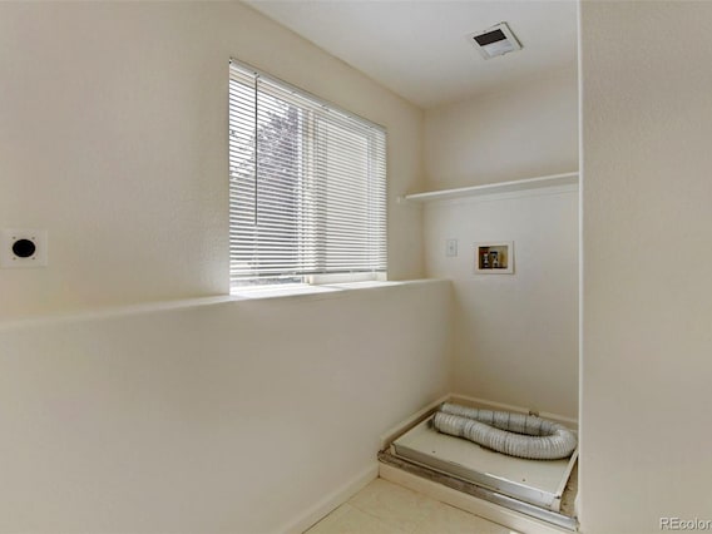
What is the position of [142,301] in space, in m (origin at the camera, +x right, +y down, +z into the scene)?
(-0.74, 0.12, 1.30)

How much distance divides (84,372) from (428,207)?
7.93 ft

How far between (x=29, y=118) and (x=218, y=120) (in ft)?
2.09

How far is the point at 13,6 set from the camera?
1.04 metres

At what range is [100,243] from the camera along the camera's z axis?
1202mm

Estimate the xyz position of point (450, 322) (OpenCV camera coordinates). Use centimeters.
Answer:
(68, 40, 281)

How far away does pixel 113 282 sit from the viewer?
4.04 ft

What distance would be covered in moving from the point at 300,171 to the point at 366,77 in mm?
870

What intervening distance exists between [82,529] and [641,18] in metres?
2.26

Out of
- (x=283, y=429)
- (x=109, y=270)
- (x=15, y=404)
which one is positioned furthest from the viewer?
(x=283, y=429)

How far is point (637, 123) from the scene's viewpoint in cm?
131

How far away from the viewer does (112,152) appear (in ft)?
4.04

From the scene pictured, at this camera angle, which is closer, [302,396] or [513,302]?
[302,396]

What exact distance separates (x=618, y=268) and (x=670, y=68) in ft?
2.13

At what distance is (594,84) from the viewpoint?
1364mm

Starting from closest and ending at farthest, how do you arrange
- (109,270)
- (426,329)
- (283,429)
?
(109,270) → (283,429) → (426,329)

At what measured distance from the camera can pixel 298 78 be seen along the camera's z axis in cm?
193

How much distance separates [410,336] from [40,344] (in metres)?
1.82

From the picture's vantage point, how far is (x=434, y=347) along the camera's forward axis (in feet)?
8.53

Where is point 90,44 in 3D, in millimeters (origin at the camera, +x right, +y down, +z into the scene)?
(-842, -706, 1184)

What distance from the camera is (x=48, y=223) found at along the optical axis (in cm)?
110

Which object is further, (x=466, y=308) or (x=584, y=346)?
(x=466, y=308)

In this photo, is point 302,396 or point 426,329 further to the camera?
point 426,329
